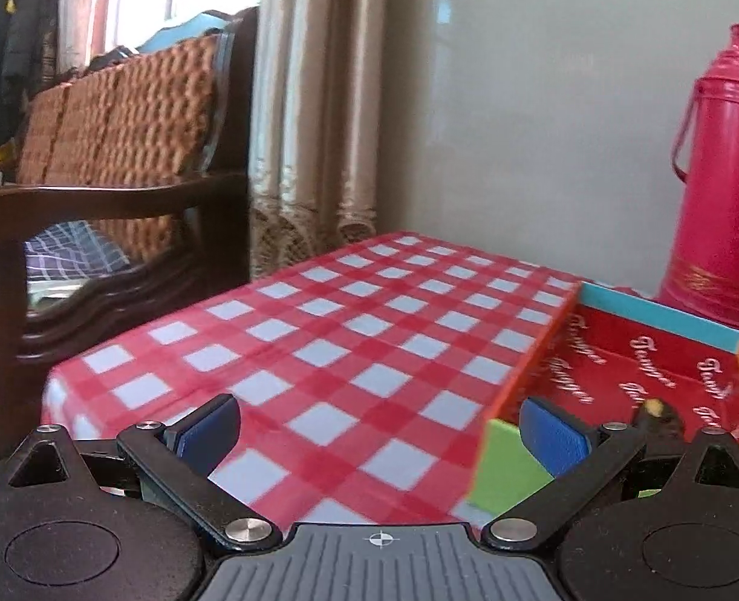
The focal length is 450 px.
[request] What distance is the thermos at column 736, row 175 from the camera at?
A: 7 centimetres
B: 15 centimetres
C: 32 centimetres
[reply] C
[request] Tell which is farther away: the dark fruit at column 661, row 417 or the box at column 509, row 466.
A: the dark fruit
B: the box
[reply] A
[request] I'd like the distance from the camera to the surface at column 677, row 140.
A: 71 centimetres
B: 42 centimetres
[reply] B
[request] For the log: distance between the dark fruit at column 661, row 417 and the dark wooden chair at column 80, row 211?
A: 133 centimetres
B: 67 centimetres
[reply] B
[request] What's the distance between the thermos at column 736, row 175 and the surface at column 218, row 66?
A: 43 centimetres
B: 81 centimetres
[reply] B
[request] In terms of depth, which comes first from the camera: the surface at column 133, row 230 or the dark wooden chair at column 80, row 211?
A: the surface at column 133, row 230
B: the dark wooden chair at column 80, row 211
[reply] B
